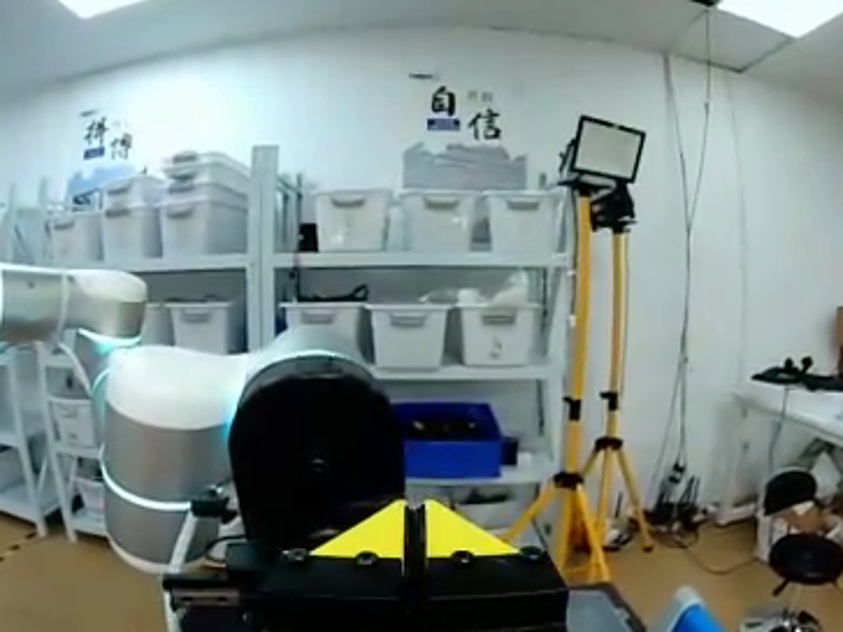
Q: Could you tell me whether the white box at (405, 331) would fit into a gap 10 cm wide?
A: no
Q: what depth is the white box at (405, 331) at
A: Close to 171.3 cm.
